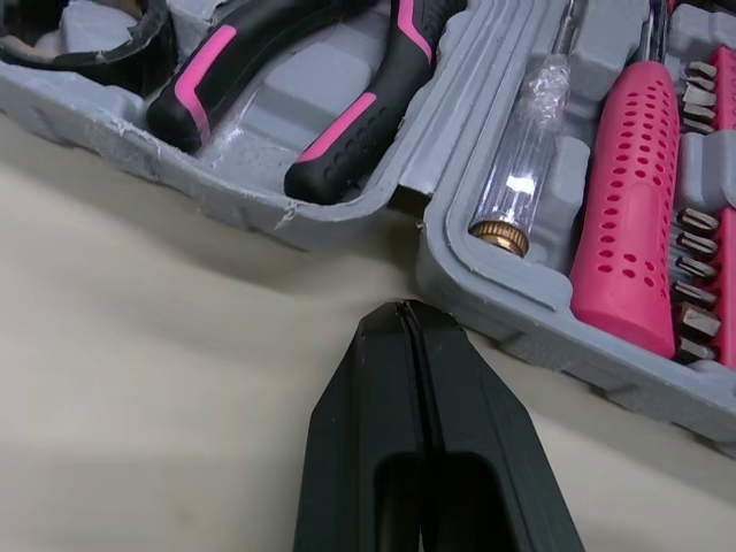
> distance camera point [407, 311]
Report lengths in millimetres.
86 millimetres.
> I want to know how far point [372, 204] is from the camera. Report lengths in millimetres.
87 millimetres.
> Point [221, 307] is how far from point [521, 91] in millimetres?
92 millimetres.
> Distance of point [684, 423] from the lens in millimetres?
94 millimetres.
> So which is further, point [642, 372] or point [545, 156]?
Point [545, 156].
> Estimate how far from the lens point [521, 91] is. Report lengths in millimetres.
116 millimetres.
